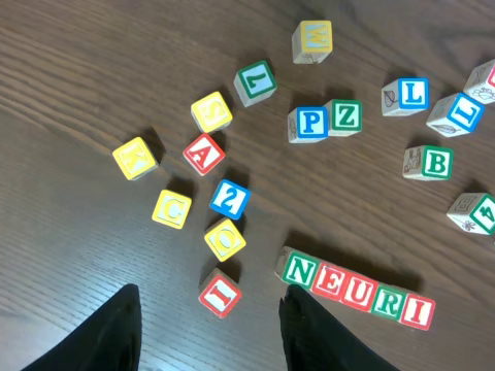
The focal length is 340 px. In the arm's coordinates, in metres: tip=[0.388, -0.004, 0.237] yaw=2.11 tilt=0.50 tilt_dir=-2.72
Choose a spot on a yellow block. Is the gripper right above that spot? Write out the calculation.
Yellow block: pixel (134, 158)
Where the gripper would land: (190, 229)
Error right in the image ≈ -0.054 m
Error up in the image ≈ 0.068 m
Image right, in the arm's axes = (cos(yaw), sin(yaw)) = (cos(2.11), sin(2.11)) = (-0.513, 0.858)
Image up, in the arm's axes = (-sin(yaw), cos(yaw)) = (-0.858, -0.513)
Move = error right · image right + error up · image up = -0.054 · (-0.513, 0.858) + 0.068 · (-0.858, -0.513) = (-0.031, -0.081) m
Goal = tip + move = (0.388, -0.004) + (-0.031, -0.081) = (0.357, -0.085) m
Distance to move = √((-0.031)² + (-0.081)²) = 0.087 m
Lined up (within 0.02 m)? 0.087 ≥ 0.02, so no
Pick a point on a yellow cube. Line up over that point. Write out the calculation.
Yellow cube: pixel (172, 205)
Where the gripper would land: (190, 229)
Error right in the image ≈ -0.018 m
Error up in the image ≈ 0.025 m
Image right, in the arm's axes = (cos(yaw), sin(yaw)) = (cos(2.11), sin(2.11)) = (-0.513, 0.858)
Image up, in the arm's axes = (-sin(yaw), cos(yaw)) = (-0.858, -0.513)
Move = error right · image right + error up · image up = -0.018 · (-0.513, 0.858) + 0.025 · (-0.858, -0.513) = (-0.012, -0.028) m
Goal = tip + move = (0.388, -0.004) + (-0.012, -0.028) = (0.376, -0.032) m
Distance to move = √((-0.012)² + (-0.028)²) = 0.030 m
Lined up to begin with (within 0.02 m)? 0.030 ≥ 0.02, so no
